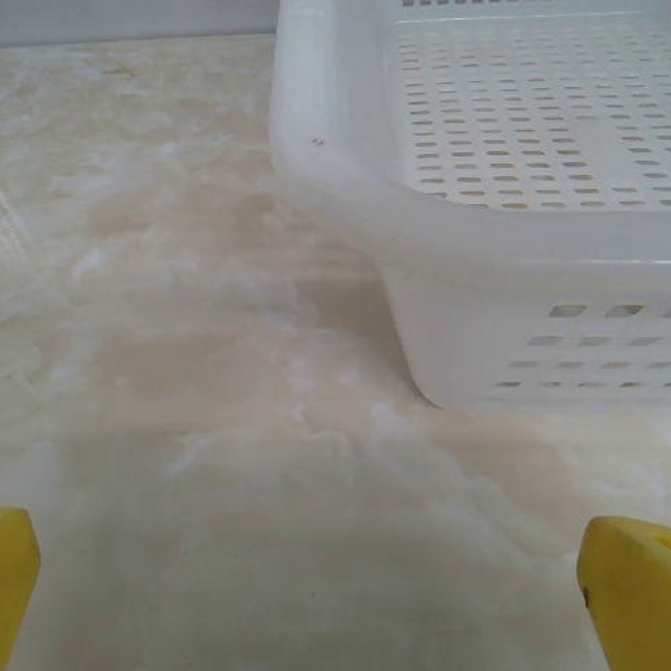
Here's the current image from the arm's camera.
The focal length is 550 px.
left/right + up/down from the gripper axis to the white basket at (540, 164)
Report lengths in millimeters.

right by 104 millimeters; up by 35 millimeters

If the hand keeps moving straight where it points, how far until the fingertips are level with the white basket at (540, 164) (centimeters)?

about 18.6 centimeters

